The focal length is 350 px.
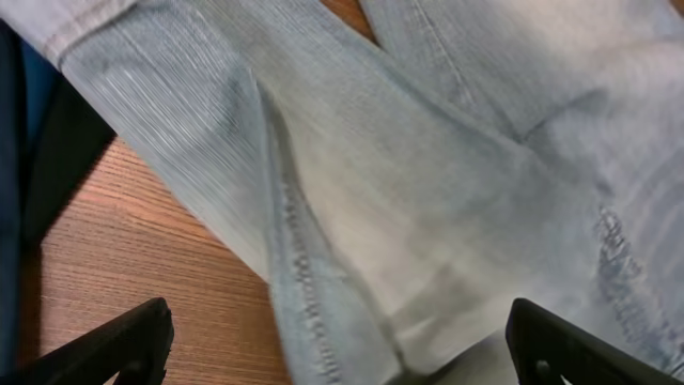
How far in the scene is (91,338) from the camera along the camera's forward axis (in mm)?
69

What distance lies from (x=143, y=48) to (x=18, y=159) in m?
0.08

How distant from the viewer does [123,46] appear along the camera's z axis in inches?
6.95

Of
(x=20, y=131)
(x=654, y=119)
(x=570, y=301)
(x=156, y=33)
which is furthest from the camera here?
(x=654, y=119)

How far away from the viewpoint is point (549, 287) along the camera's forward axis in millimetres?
258

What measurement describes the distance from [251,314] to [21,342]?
0.11 m

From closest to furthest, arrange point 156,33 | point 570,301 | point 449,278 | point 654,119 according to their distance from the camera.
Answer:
1. point 156,33
2. point 449,278
3. point 570,301
4. point 654,119

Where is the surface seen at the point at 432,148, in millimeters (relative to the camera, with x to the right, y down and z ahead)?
(59, -30, 230)

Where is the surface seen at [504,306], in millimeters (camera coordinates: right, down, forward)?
(115, 80, 244)

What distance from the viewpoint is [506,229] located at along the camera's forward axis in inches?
9.70

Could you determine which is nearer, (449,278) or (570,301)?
(449,278)

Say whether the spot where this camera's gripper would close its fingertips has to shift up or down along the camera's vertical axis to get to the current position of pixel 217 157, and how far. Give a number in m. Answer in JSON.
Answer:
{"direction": "up", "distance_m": 0.054}

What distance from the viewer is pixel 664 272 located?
0.28 m

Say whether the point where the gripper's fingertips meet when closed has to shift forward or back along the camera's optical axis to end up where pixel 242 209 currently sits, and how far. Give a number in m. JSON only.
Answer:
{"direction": "forward", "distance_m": 0.101}

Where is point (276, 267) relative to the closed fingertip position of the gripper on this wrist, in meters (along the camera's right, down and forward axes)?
(-0.037, 0.009, 0.103)

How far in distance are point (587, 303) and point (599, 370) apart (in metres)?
0.26

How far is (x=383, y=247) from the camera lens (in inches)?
8.75

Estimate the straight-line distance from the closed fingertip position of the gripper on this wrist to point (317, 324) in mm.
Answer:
117

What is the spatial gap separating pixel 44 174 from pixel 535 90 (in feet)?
1.01

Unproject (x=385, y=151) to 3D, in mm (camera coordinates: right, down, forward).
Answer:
(27, -27, 223)

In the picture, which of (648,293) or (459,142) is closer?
(459,142)

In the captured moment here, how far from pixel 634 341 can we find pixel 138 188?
37.6 centimetres

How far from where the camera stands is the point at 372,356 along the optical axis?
0.21 metres

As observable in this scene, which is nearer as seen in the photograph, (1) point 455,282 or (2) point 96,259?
(2) point 96,259

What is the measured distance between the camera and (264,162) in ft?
0.65

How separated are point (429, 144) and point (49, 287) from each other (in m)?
0.23

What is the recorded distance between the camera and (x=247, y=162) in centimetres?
19.6
